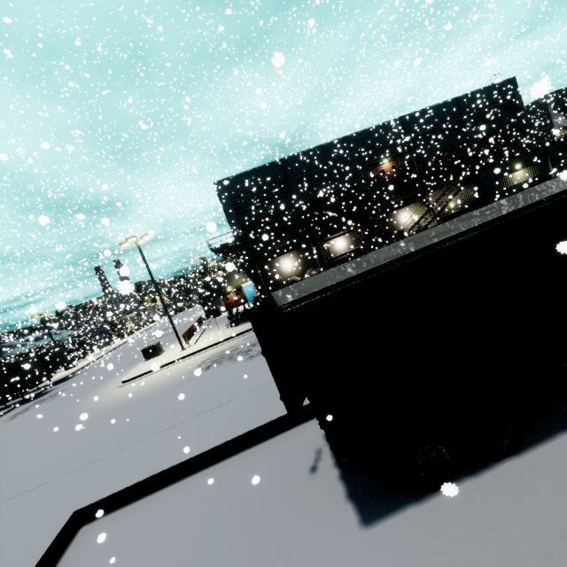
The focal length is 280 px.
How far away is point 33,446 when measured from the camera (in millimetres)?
15016

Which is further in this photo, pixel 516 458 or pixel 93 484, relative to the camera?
pixel 93 484

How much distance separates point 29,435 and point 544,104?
89.1 meters

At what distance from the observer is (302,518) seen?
532 centimetres

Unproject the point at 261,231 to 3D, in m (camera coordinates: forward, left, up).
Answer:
(30.03, 2.30, 5.49)

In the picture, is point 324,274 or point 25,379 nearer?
point 324,274

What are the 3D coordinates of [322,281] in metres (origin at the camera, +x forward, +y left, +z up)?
(5.48, -0.76, 0.04)

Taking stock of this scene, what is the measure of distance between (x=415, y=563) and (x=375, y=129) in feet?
129

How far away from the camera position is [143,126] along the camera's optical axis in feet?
32.1

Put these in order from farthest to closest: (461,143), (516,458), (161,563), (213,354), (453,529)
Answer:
(461,143)
(213,354)
(161,563)
(516,458)
(453,529)

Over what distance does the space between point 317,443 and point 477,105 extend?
151 ft

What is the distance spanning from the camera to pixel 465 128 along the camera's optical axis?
118ft

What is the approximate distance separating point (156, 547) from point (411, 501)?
5.31 m

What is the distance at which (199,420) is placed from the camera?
390 inches

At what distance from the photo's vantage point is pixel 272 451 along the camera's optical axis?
7555 millimetres

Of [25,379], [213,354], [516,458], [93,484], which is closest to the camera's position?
[516,458]

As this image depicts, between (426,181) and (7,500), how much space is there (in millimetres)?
42658

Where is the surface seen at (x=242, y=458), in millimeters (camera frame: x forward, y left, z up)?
(7750, 1126, -4783)

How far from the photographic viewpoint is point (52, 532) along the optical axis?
22.9 feet

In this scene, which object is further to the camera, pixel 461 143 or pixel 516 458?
pixel 461 143

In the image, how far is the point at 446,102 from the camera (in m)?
35.7

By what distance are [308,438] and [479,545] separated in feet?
13.5

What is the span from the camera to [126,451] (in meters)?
9.75
